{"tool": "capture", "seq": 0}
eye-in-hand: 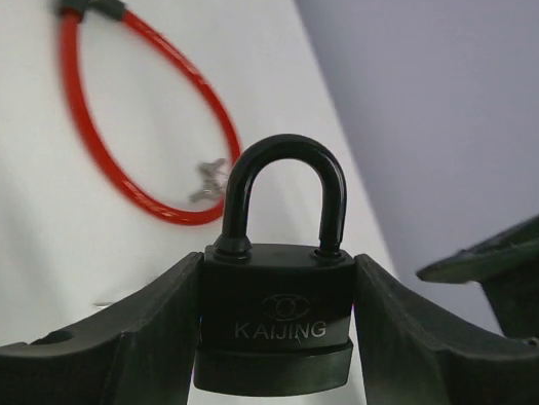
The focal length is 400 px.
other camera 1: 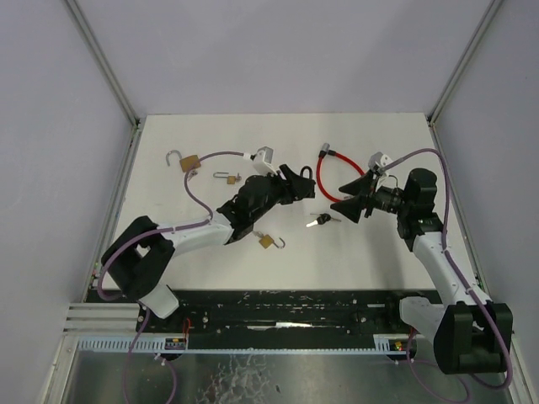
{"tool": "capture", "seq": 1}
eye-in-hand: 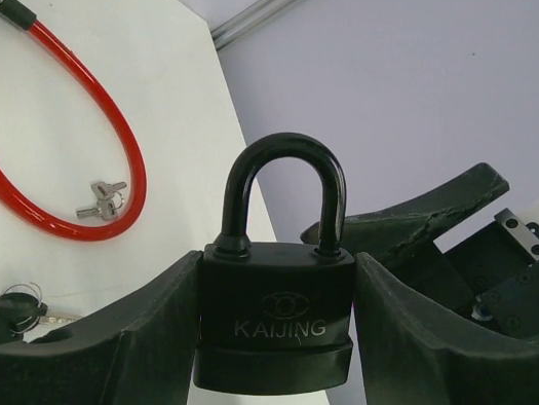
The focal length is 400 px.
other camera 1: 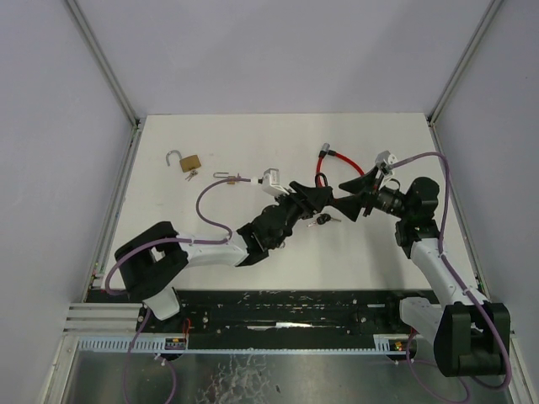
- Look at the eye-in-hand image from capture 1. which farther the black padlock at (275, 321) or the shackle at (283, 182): the shackle
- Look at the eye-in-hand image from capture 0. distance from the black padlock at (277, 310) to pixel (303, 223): 36.9 cm
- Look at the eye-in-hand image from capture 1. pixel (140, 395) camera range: 8.0 cm
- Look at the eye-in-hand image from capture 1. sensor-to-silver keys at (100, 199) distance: 37.0 cm
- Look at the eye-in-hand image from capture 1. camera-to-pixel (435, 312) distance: 8.9 cm
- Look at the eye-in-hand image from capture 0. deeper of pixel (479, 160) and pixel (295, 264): pixel (479, 160)
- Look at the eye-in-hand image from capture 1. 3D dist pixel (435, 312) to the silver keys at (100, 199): 34.0 cm
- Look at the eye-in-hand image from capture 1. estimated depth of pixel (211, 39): 73.3 cm
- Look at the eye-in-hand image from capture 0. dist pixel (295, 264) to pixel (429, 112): 57.9 cm
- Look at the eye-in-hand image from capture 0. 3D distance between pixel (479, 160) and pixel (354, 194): 19.6 cm
